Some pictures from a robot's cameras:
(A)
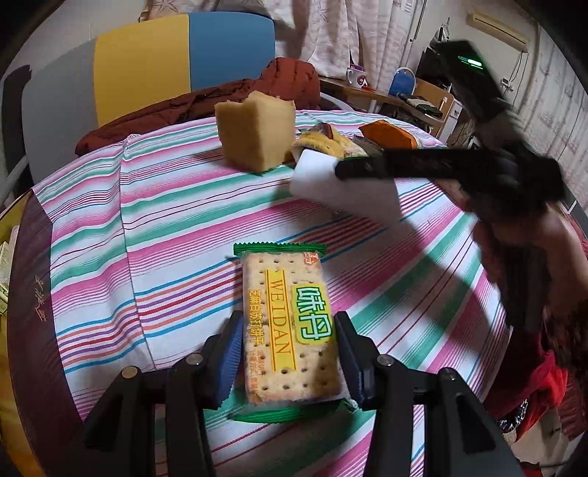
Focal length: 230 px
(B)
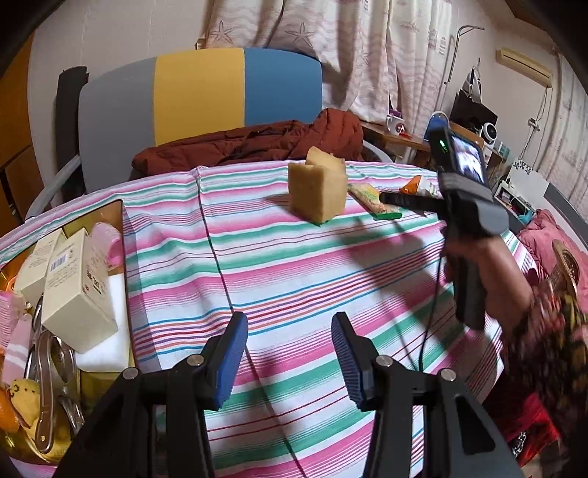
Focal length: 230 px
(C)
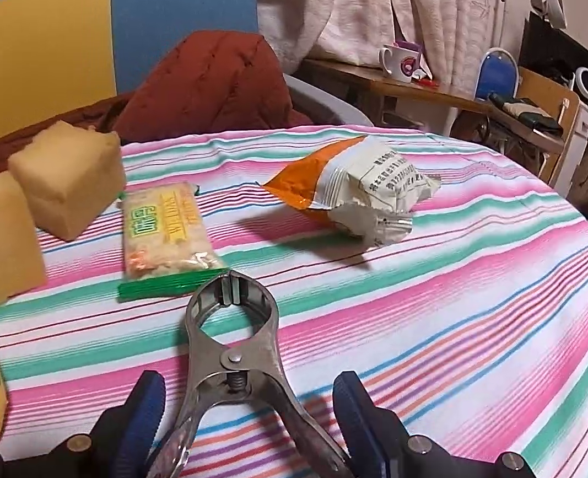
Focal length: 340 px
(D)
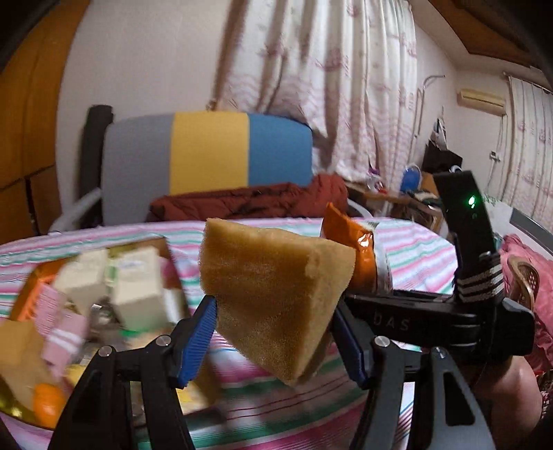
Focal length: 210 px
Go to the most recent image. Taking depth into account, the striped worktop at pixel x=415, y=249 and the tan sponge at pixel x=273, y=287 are sixty-one centimetres apart.
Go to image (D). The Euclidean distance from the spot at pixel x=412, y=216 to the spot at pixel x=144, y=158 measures two hundred nine centimetres.
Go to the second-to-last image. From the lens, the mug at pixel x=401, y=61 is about seventy-seven centimetres away.
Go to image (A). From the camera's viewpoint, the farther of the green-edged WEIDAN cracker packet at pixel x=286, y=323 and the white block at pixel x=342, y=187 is the white block.
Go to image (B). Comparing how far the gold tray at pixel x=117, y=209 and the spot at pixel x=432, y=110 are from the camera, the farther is the spot at pixel x=432, y=110.
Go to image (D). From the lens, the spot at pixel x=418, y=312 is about seven centimetres away.
